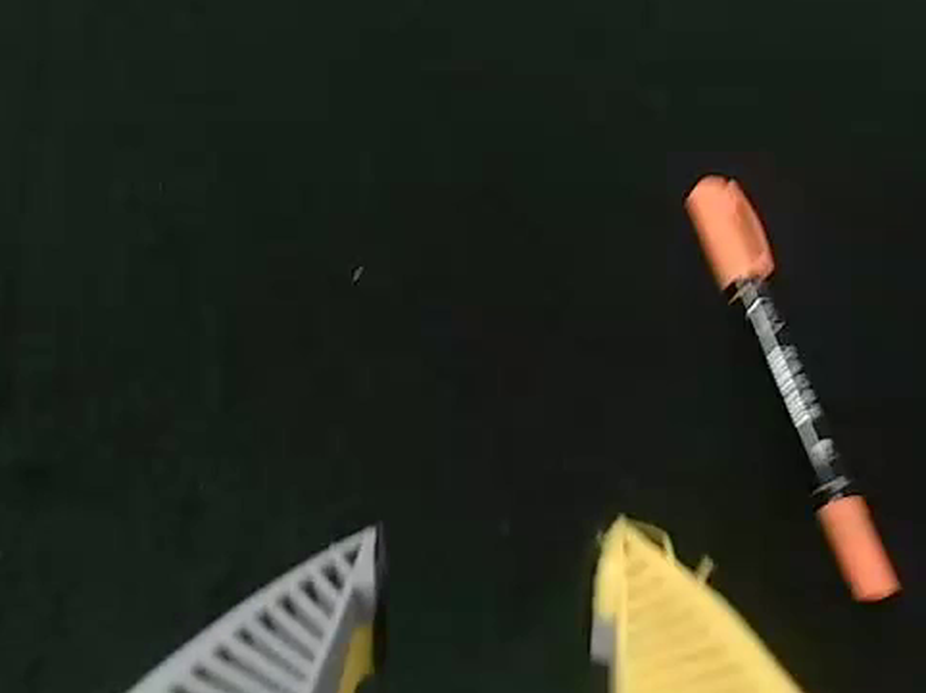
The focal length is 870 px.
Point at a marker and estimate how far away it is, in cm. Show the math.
Pixel: (731, 237)
Opposite edges: (708, 176), (877, 599)
Span in pixels = √((877 - 708)² + (599 - 176)²) = 456 px
True span ≈ 14.6 cm
Distance from the camera = focal length × true span / span in pixels = 870 × 14.6 / 456 = 27.9 cm
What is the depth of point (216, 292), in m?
0.282
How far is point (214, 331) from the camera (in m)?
0.275
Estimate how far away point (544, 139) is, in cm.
32.0
